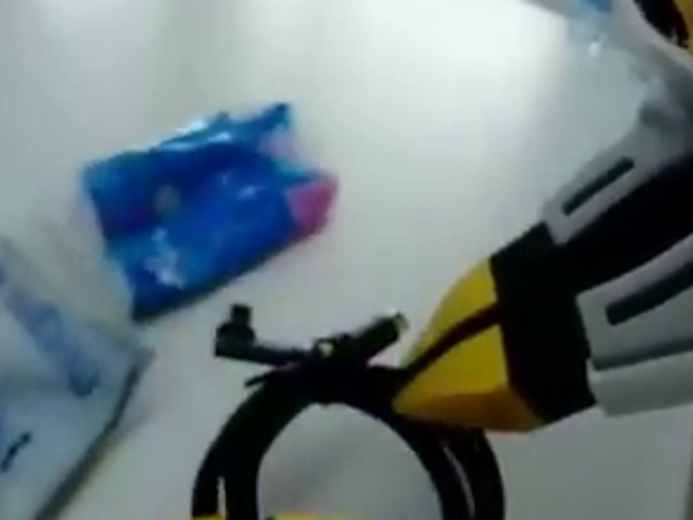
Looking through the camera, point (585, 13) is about 1123 millimeters away.
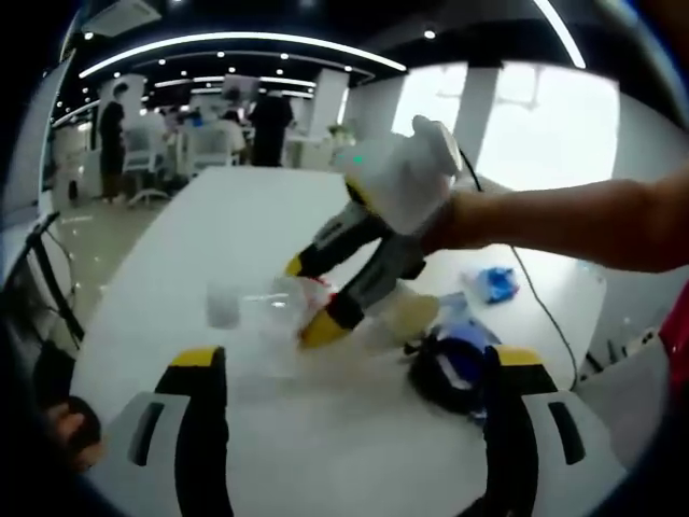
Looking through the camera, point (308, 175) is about 959 millimeters away.
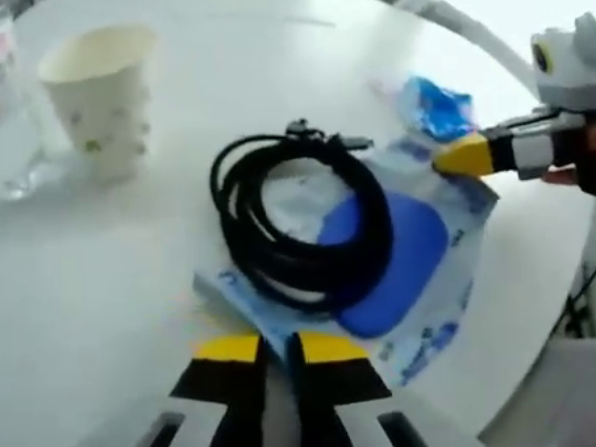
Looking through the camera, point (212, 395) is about 65 millimeters away.
